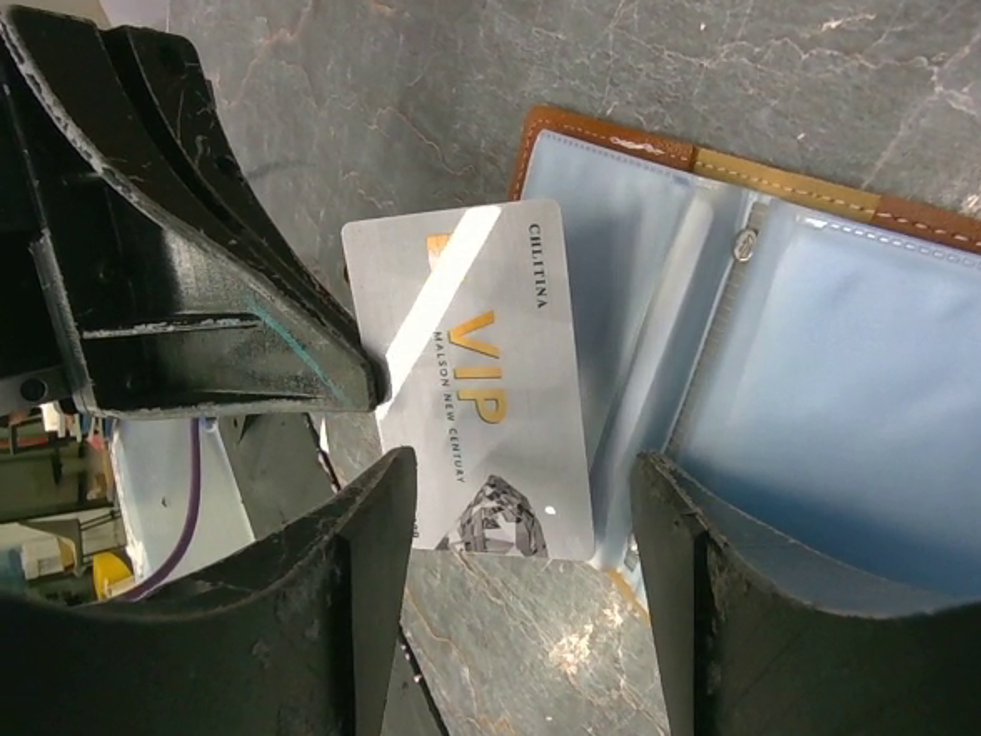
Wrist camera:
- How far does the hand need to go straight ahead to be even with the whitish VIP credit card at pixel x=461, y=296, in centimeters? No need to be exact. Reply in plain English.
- Projected onto the approach axis, the distance from the fingertips to the whitish VIP credit card at pixel x=461, y=296 comes to 3cm.
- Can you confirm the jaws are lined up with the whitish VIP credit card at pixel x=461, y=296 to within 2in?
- yes
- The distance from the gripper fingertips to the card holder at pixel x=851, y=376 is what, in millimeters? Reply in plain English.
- The gap from the gripper tips to the card holder at pixel x=851, y=376 is around 71mm.
